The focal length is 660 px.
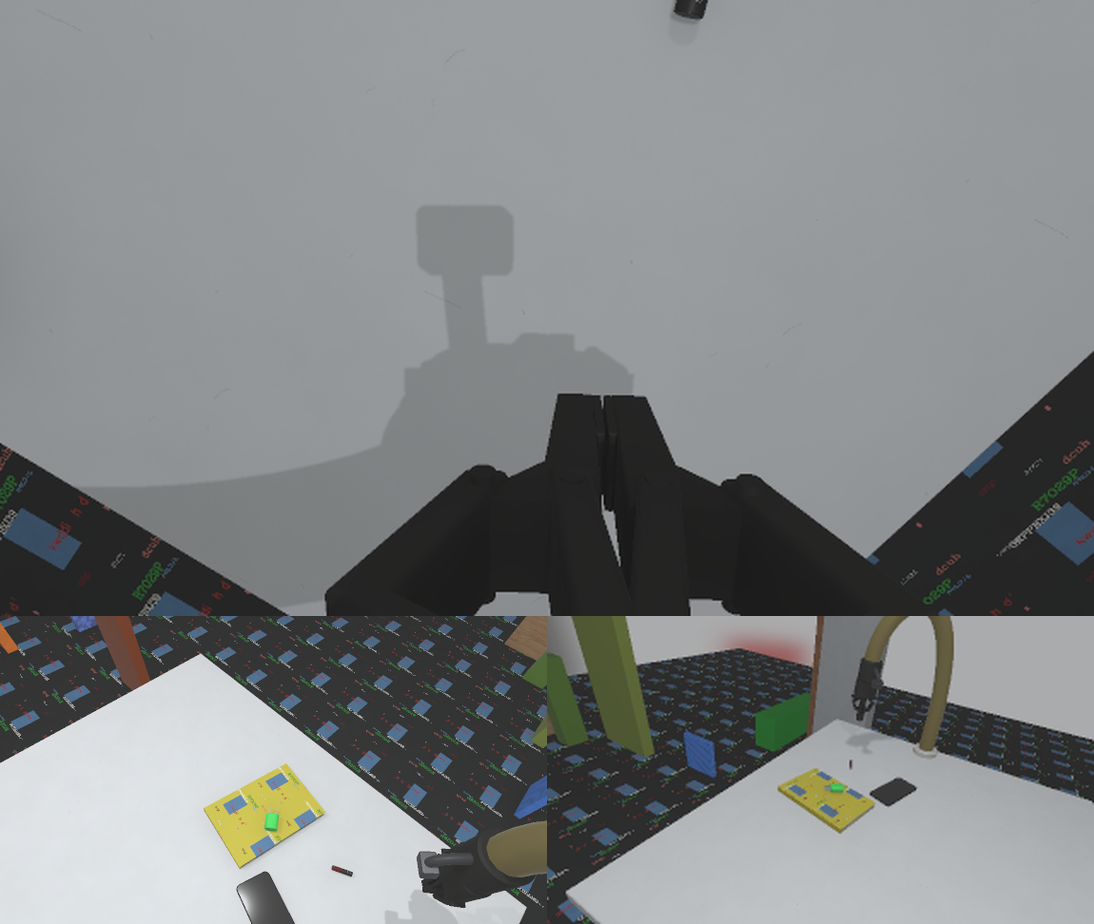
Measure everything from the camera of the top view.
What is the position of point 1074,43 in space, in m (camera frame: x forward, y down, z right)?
(0.235, -0.094, 0.187)

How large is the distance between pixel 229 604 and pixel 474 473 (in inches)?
63.13

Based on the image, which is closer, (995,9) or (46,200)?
(995,9)

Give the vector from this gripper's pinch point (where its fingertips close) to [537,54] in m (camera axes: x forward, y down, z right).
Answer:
(0.085, -0.119, -0.016)

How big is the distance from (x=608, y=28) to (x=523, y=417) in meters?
0.155

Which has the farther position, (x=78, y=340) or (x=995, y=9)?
(x=78, y=340)

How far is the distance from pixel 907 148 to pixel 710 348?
0.104 m

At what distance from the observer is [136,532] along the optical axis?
54.30 inches

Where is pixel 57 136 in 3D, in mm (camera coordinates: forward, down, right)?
(247, -64, -183)

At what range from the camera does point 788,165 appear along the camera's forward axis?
0.248 m

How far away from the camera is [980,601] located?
141.1cm

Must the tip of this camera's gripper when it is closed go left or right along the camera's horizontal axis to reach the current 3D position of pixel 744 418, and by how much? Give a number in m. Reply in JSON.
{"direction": "right", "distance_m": 0.071}

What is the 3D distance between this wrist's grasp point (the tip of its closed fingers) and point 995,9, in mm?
212

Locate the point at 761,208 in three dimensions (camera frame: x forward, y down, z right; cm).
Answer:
(25.3, -3.8, 8.2)

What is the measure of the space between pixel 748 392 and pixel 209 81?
241 mm

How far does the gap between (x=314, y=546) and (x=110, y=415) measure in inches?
4.07

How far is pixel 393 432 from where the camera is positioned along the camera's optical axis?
0.925 ft

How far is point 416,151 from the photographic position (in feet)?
0.814

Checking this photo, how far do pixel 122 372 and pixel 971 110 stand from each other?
1.140 feet

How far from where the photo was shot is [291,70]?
0.240 m

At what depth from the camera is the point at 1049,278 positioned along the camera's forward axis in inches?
10.24

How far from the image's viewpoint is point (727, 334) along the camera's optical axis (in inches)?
10.55

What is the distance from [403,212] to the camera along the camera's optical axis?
0.836ft
